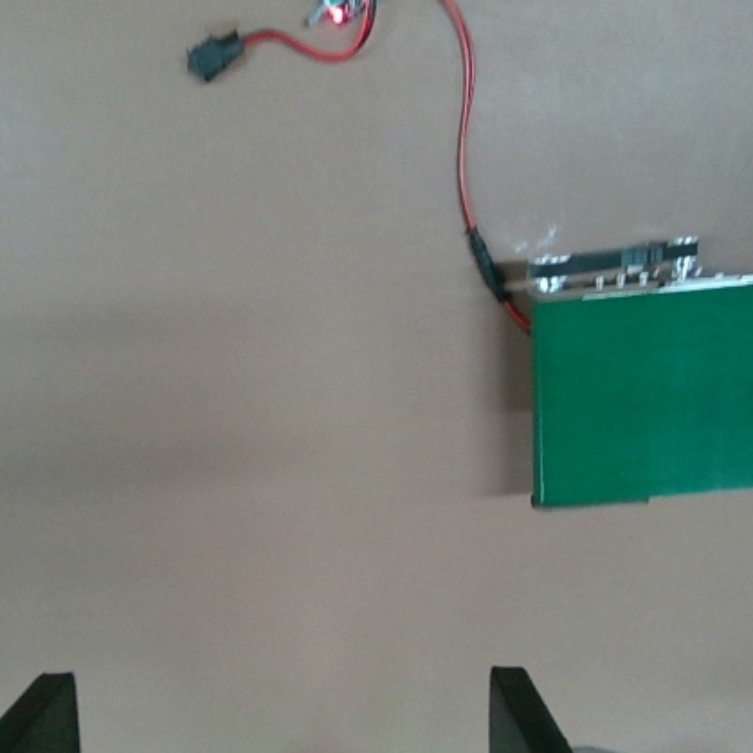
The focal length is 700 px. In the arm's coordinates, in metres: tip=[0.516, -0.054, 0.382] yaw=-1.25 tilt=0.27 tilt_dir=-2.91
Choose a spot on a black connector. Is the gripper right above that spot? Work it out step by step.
Black connector: pixel (208, 58)
Spot straight below the gripper: (328, 325)
Offset right in the picture ~ -0.076 m
Offset up in the picture ~ 0.183 m
Picture right, in the arm's axes = (cos(yaw), sin(yaw)) = (cos(-1.25), sin(-1.25)) = (0.315, -0.949)
Picture up, in the arm's axes = (-sin(yaw), cos(yaw)) = (0.949, 0.315)
Move = offset right * picture right + offset up * picture up = -0.076 * (0.315, -0.949) + 0.183 * (0.949, 0.315) = (0.150, 0.130) m
Goal = tip + move = (0.516, -0.054) + (0.150, 0.130) = (0.666, 0.076) m
Length of the move = sqrt(0.150**2 + 0.130**2) = 0.198 m
Lined up (within 0.02 m)? 0.198 >= 0.02, so no
